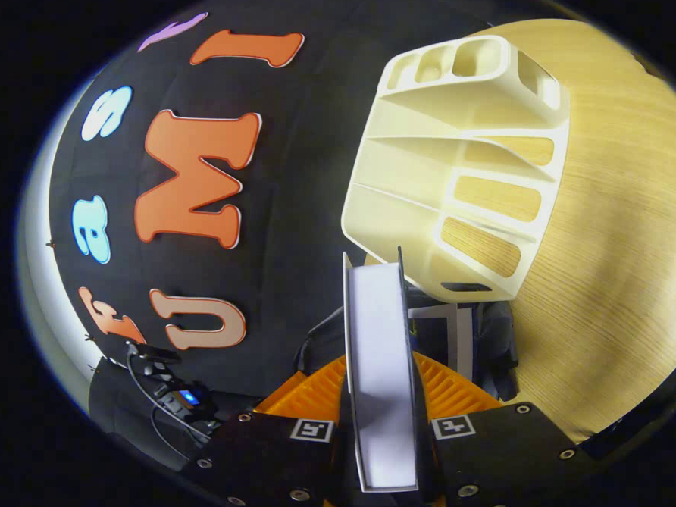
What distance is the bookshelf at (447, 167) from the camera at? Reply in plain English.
The bookshelf at (447, 167) sits about 14.5 in away.
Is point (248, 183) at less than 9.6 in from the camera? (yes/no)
no
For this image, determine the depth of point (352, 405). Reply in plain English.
Maybe 3.4 in.
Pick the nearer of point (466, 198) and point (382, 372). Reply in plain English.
point (382, 372)
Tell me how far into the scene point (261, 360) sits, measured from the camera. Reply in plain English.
Maybe 30.3 in.
